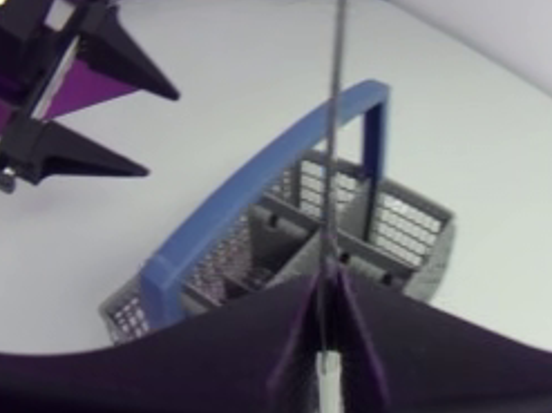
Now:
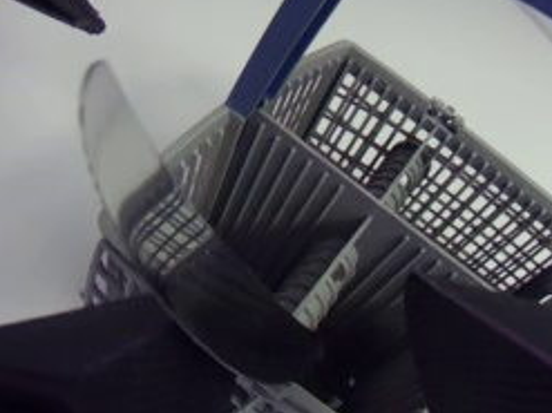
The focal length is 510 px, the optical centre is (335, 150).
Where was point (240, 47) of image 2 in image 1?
hidden
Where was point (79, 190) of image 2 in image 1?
hidden
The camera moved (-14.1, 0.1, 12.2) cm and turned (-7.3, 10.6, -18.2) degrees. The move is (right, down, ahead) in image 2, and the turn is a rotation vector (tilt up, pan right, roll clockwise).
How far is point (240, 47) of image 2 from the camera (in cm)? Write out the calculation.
Match in image 1: hidden, so can't triangulate
Depth ≈ 39.4 cm
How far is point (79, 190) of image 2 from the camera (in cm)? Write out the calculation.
Match in image 1: hidden, so can't triangulate
Depth ≈ 25.7 cm
